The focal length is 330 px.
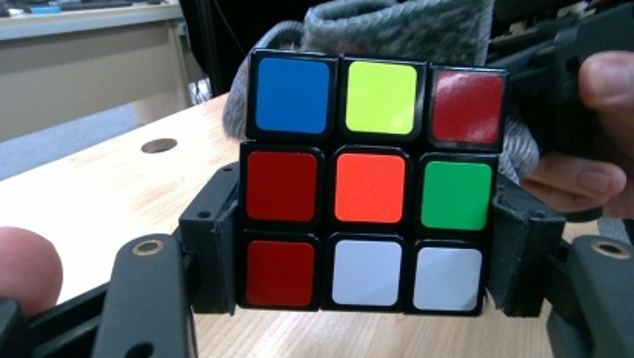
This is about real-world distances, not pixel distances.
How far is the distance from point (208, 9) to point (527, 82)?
4.779ft

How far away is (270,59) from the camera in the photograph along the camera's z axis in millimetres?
79

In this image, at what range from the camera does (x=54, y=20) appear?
1231 millimetres

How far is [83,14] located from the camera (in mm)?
1318

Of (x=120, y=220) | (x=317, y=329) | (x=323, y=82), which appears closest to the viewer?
(x=323, y=82)

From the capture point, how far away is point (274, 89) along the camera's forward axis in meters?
0.080

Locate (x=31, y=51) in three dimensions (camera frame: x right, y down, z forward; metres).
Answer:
(-1.048, -0.469, 1.211)

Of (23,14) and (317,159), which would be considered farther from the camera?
(23,14)

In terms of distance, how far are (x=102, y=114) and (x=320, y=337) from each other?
1.658 meters

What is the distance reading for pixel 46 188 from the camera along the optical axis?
376 mm

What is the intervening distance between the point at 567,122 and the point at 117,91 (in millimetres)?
1754

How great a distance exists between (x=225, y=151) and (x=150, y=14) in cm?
144.0

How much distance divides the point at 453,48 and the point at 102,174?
420 millimetres

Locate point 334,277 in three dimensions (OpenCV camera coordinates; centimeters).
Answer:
(0.4, 2.5, 8.5)

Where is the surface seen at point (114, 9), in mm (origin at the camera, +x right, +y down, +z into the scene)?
(-868, -726, 1412)

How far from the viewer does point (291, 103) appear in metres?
0.080

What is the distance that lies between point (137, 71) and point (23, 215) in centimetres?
146.3

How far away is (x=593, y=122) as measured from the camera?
157 millimetres

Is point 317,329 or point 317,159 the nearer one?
point 317,159

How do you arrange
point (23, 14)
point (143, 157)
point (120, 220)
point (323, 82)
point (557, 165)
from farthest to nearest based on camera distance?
point (23, 14) > point (143, 157) > point (120, 220) > point (557, 165) > point (323, 82)

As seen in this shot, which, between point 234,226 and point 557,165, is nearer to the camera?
point 234,226

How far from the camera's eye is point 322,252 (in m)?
0.085

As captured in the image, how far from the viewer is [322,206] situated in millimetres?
83
